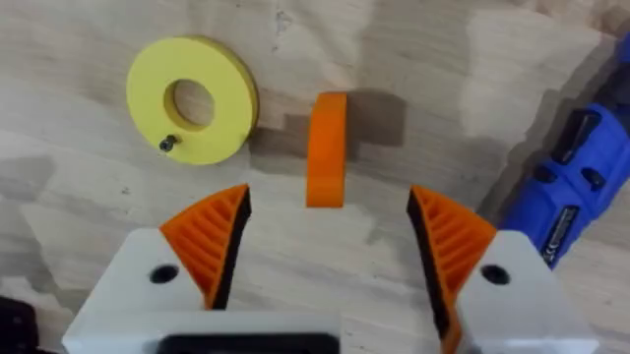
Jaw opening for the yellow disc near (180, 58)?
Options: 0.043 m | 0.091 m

0.091 m

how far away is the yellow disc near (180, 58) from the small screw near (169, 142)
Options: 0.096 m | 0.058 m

0.058 m

